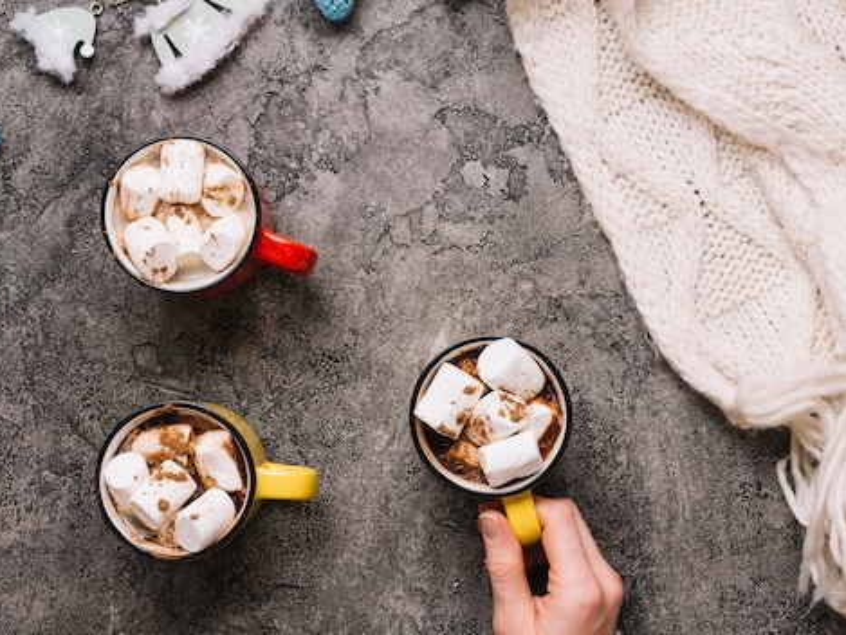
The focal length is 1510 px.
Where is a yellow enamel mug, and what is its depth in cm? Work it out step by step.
Location: (192, 464)
Edges: (98, 482), (316, 473)
Size in the image = sqrt((316 - 98)^2 + (482 - 473)^2) = 218 px
Real size: about 11.1 cm
Distance from the camera = focal length * real size / size in the image = 1510 * 11.1 / 218 = 76.9 cm
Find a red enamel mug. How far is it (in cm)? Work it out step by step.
Location: (193, 220)
Edges: (109, 184), (312, 269)
Size in the image = sqrt((312 - 109)^2 + (269 - 184)^2) = 220 px
Real size: about 11.3 cm
Distance from the camera = focal length * real size / size in the image = 1510 * 11.3 / 220 = 77.6 cm
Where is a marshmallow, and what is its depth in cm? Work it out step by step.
Location: (450, 399)
Edges: (433, 428), (464, 372)
Size in the image = sqrt((464 - 433)^2 + (428 - 372)^2) = 64 px
Real size: about 3.2 cm
Distance from the camera = focal length * real size / size in the image = 1510 * 3.2 / 64 = 75.5 cm
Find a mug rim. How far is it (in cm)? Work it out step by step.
Location: (466, 482)
Edges: (413, 388), (563, 451)
Size in the image = sqrt((563 - 413)^2 + (451 - 388)^2) = 163 px
Real size: about 8.2 cm
Distance from the camera = focal length * real size / size in the image = 1510 * 8.2 / 163 = 76.0 cm
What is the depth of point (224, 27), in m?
0.841
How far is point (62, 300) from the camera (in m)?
0.845
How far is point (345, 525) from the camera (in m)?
0.829
